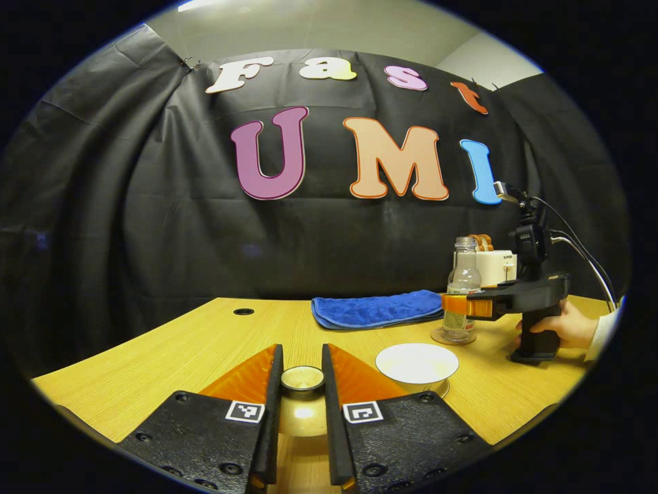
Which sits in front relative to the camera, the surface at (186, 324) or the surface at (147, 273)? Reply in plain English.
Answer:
Between the surface at (186, 324) and the surface at (147, 273), the one closer to the camera is the surface at (186, 324).
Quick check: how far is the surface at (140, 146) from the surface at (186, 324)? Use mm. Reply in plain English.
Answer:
The vector from the surface at (140, 146) to the surface at (186, 324) has a length of 639mm.
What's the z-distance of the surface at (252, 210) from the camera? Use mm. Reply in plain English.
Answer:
Seen from the camera, the surface at (252, 210) lies at a depth of 649mm.
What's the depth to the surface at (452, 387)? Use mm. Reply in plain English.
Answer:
The camera is separated from the surface at (452, 387) by 174mm.
